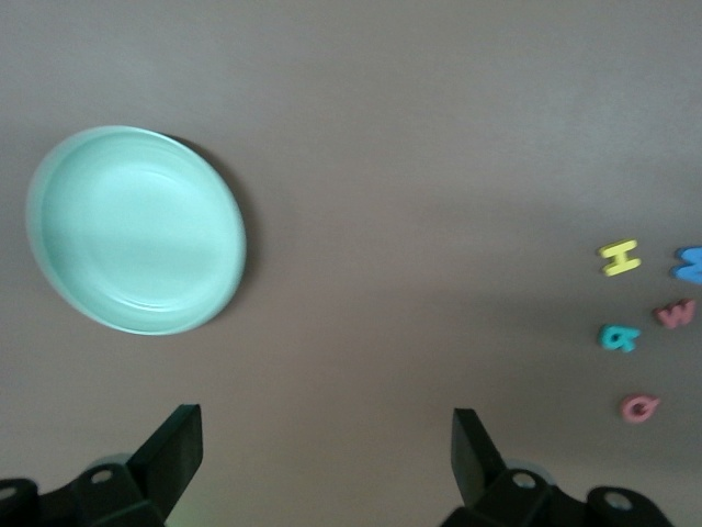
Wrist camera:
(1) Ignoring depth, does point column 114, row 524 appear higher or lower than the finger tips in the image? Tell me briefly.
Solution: Point column 114, row 524 is lower in the image.
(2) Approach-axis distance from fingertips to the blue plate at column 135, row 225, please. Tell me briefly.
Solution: Close to 26.2 cm.
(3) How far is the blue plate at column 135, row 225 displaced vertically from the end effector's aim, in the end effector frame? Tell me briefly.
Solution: Roughly 8.2 cm up.
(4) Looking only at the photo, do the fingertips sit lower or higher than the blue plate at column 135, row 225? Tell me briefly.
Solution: In the photo, the fingertips appear lower than the blue plate at column 135, row 225.
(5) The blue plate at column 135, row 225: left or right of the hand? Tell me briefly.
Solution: Left!
